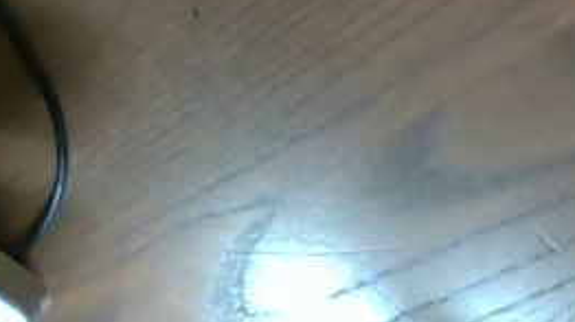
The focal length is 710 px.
**camera to the spot at <7, 165> distance pls**
Approximately 29.8 centimetres.

**If I'm looking through this camera, how far away is the spot at <53, 246>?**
Approximately 30.8 centimetres.

**For this image, is the camera closer to the spot at <343, 202> or not, when compared with the spot at <27, 288>? Reply YES or NO.**
NO.

**Depth estimate for the spot at <420, 222>, please.**
Approximately 29.8 centimetres.

